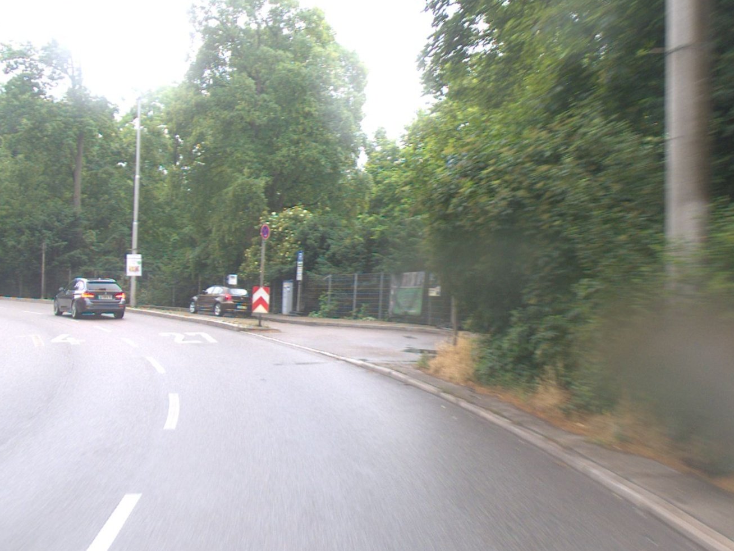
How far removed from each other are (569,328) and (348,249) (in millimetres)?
30755

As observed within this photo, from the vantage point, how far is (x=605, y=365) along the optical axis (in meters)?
10.1

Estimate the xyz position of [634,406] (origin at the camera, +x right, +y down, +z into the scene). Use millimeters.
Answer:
(2606, 1218, 8699)

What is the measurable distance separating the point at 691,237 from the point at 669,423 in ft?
5.45

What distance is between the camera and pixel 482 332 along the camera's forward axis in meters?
13.8

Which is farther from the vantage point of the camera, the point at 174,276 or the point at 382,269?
the point at 174,276

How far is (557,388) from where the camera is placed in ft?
35.2

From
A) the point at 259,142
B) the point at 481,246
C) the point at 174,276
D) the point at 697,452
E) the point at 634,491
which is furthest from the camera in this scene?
the point at 174,276

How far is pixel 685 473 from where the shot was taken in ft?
22.7

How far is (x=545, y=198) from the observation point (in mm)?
11669

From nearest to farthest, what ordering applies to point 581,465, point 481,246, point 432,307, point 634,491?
point 634,491 < point 581,465 < point 481,246 < point 432,307

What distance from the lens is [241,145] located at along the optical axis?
49096 mm

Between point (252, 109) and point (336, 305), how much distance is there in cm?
1812

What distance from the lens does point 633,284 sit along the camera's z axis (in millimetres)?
8971

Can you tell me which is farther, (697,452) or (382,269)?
(382,269)

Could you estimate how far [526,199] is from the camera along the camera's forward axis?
11764 millimetres

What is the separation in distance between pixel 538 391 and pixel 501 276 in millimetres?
1640

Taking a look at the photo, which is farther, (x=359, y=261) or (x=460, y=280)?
(x=359, y=261)

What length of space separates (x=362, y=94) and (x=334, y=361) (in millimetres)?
42271

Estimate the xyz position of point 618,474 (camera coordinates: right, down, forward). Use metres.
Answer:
(1.96, 1.48, 6.98)

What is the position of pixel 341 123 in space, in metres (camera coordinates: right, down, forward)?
(-1.42, -8.05, 50.47)

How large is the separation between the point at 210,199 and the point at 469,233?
40275 millimetres

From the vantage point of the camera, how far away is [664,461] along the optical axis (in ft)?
24.1
